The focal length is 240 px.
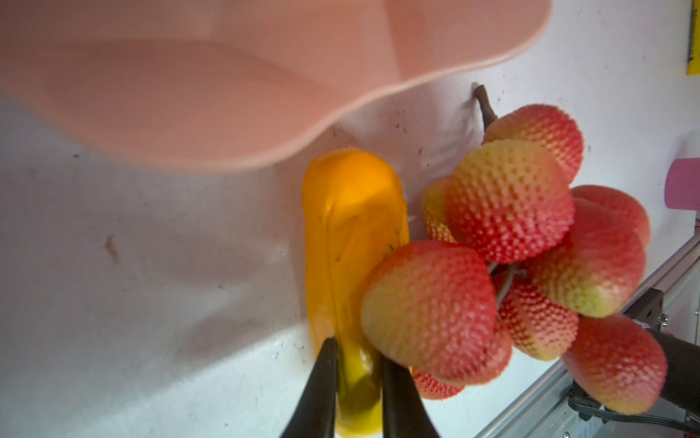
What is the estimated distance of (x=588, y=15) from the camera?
19.6cm

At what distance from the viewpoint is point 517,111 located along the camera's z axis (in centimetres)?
10.0

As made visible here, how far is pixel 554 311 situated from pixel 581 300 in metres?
0.018

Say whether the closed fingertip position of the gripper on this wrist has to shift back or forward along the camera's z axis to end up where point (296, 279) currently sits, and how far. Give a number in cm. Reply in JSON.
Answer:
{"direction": "forward", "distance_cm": 2.3}

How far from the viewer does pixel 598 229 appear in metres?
0.083

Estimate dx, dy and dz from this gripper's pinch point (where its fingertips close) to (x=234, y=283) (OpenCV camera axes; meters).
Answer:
(-0.050, -0.024, 0.012)

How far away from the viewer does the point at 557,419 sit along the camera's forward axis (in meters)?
0.248

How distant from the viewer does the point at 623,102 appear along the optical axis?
0.237m

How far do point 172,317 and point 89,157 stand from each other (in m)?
0.061

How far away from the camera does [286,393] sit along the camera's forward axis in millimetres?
123

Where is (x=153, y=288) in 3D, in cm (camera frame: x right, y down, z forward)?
(-7.6, 2.6, 9.4)

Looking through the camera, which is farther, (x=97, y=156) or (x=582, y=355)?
(x=582, y=355)

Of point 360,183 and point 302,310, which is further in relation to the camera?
point 302,310

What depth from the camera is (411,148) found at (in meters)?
0.136

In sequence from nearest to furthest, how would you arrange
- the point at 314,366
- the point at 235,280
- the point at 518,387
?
the point at 314,366, the point at 235,280, the point at 518,387

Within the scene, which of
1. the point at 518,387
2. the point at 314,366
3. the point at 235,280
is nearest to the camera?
the point at 314,366

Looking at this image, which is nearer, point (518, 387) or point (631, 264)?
point (631, 264)

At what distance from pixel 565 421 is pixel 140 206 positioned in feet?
1.308

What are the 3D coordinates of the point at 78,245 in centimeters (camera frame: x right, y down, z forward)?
(-9.3, 0.9, 8.3)

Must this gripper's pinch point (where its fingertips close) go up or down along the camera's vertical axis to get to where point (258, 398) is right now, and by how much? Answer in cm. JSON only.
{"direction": "down", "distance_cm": 3.1}

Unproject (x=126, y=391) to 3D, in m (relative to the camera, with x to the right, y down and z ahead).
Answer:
(-0.087, 0.063, 0.094)

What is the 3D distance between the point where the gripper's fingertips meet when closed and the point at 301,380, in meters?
0.049

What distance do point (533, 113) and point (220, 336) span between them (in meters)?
0.154

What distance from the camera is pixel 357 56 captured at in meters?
0.073

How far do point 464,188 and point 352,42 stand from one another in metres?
0.056

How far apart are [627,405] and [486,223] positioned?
0.106 m

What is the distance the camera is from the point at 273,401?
12.0 cm
